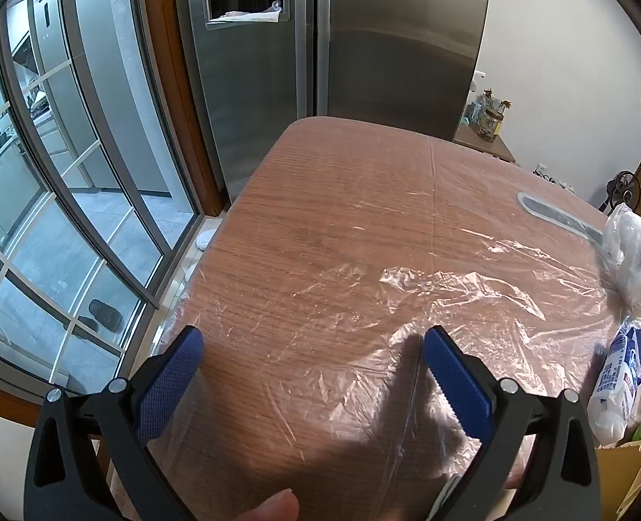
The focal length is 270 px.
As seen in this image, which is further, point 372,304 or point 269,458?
point 372,304

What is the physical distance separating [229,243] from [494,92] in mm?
1626

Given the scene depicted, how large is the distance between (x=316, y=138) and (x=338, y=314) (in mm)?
153

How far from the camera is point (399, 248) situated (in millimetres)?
141

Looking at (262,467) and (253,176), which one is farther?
(253,176)

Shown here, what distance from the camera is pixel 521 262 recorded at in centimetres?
13.9

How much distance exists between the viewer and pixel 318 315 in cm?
11.9

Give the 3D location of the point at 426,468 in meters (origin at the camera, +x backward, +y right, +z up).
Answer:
(-0.078, 0.045, -0.086)

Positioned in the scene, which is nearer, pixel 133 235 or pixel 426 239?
pixel 426 239

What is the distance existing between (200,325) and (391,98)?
0.805 meters

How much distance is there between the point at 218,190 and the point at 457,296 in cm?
125.4

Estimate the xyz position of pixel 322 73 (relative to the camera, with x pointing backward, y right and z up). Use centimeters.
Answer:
(-61.8, 1.0, 53.2)

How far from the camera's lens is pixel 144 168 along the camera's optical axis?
43.53 inches

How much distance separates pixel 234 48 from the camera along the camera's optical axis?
58.4 centimetres

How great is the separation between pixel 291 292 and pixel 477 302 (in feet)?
0.324

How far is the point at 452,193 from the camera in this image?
172mm

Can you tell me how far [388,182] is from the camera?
0.572 feet

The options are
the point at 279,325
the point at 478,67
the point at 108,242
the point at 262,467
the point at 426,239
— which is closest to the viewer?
the point at 262,467

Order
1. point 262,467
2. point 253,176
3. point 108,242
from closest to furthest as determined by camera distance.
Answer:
1. point 262,467
2. point 253,176
3. point 108,242

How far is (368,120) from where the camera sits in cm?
74.3

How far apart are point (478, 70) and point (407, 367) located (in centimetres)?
156.6

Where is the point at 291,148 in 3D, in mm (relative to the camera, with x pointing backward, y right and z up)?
(-195, -22, 88)

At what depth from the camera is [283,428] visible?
8.9 centimetres
